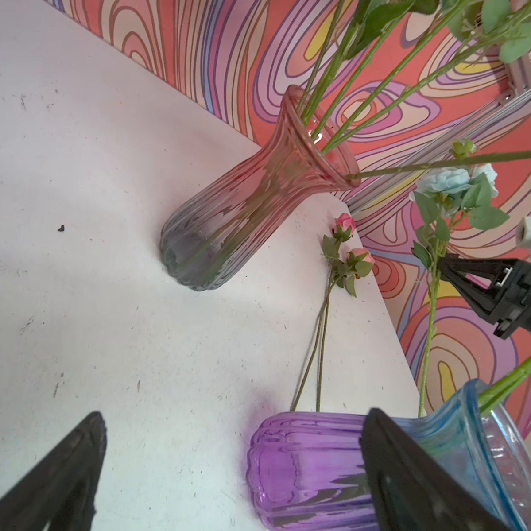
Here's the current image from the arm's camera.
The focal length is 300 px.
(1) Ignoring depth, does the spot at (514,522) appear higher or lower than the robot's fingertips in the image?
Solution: lower
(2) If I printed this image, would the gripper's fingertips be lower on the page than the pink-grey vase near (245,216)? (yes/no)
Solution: yes
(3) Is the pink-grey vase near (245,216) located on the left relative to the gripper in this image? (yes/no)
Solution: no
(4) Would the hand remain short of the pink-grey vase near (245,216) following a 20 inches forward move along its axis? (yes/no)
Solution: no
